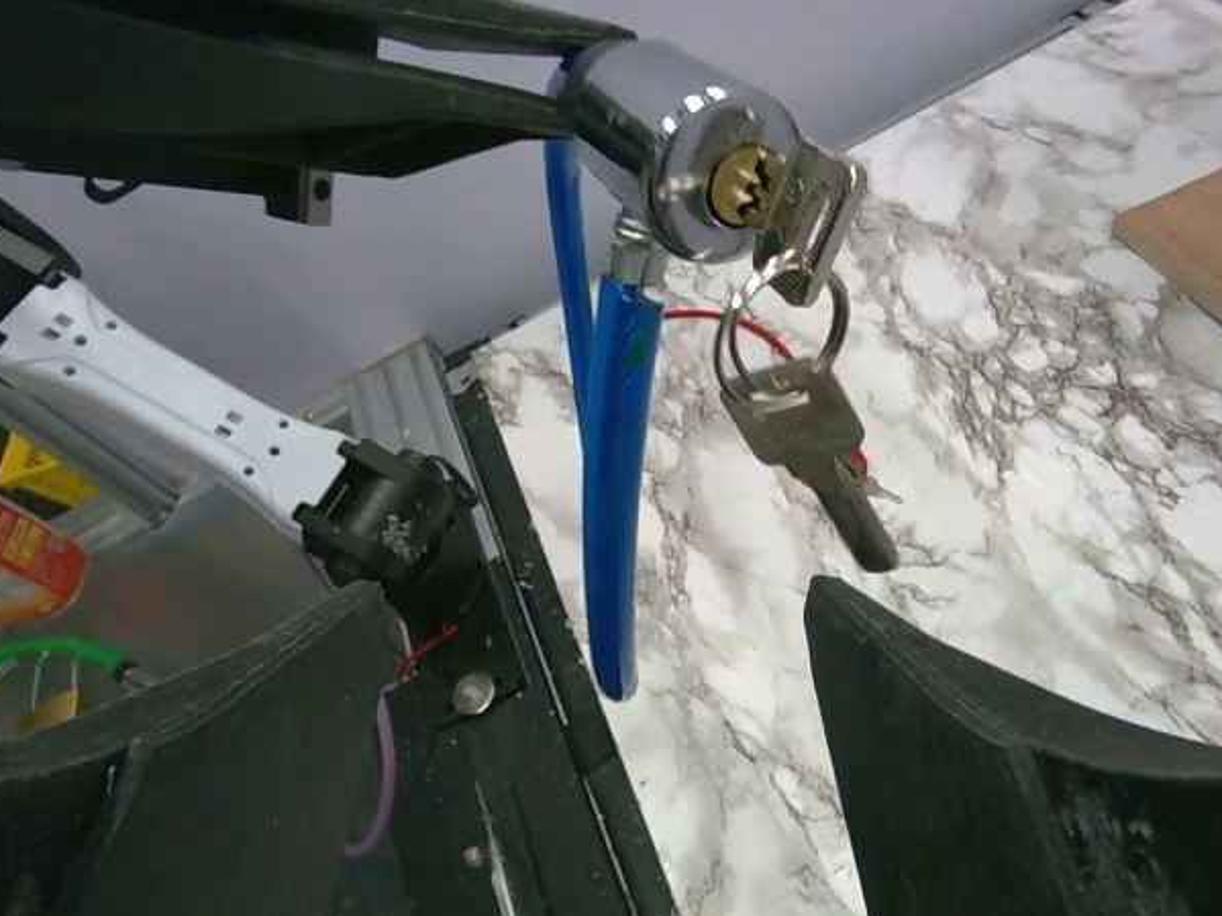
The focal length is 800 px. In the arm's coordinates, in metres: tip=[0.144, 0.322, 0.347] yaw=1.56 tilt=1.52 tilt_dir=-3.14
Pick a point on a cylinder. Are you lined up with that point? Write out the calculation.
Cylinder: pixel (655, 115)
Going straight down, the gripper lands at: (820, 906)
Offset right in the picture ~ 0.033 m (as if seen from straight overhead; perspective puts the point's pixel left of the landing spot)
Offset up in the picture ~ 0.031 m
Picture right, in the arm's axes = (cos(yaw), sin(yaw)) = (cos(1.56), sin(1.56)) = (0.011, 1.000)
Picture up, in the arm's axes = (-sin(yaw), cos(yaw)) = (-1.000, 0.011)
Move = offset right * picture right + offset up * picture up = 0.033 * (0.011, 1.000) + 0.031 * (-1.000, 0.011) = (-0.031, 0.033) m
Target = tip + move = (0.144, 0.322) + (-0.031, 0.033) = (0.113, 0.355) m
Length of the move = sqrt((-0.031)**2 + 0.033**2) = 0.045 m
Lined up (within 0.02 m)? 0.045 >= 0.02, so no
